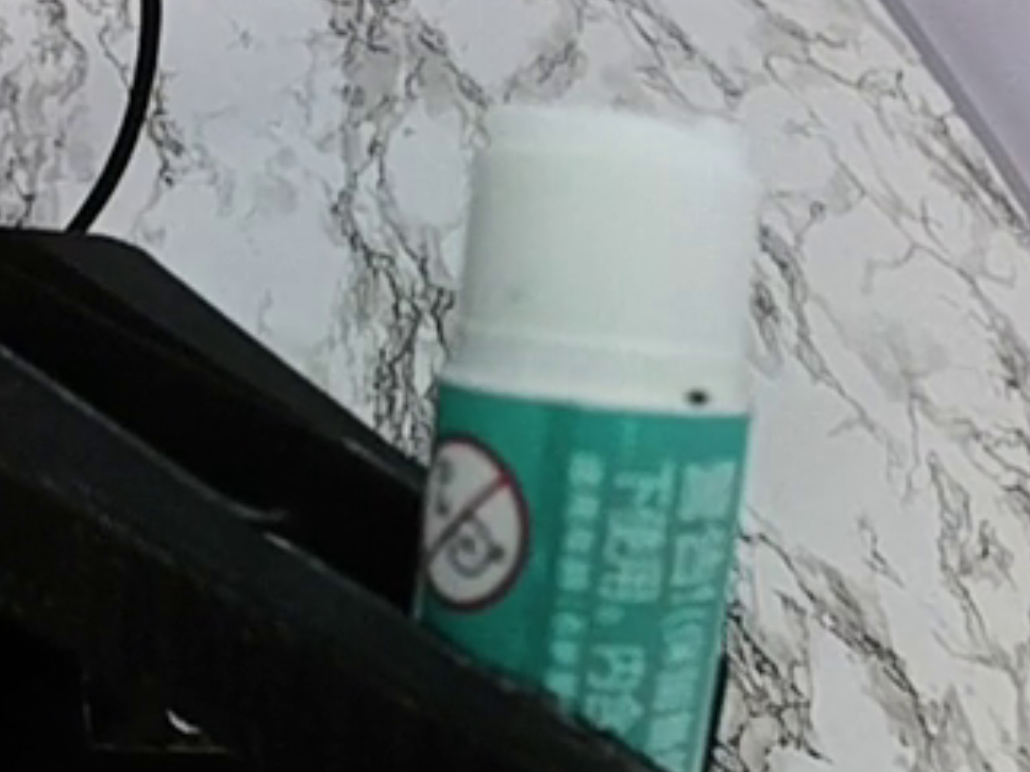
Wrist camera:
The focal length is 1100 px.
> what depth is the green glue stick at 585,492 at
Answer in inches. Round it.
2 inches.
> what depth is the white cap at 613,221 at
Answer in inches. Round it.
2 inches.
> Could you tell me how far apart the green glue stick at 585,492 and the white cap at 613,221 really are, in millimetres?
15 millimetres.
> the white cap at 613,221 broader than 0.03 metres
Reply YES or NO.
NO.
